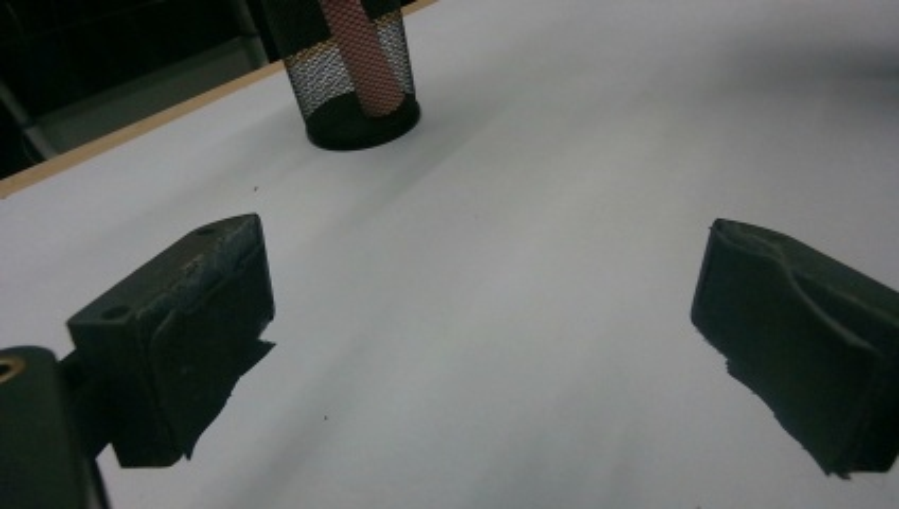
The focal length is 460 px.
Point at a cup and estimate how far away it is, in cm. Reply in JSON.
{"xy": [355, 96], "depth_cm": 29.5}
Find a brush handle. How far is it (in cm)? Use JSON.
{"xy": [361, 54], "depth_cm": 27.8}
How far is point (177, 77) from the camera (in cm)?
156.5
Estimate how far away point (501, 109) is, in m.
0.329
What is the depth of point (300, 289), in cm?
20.9
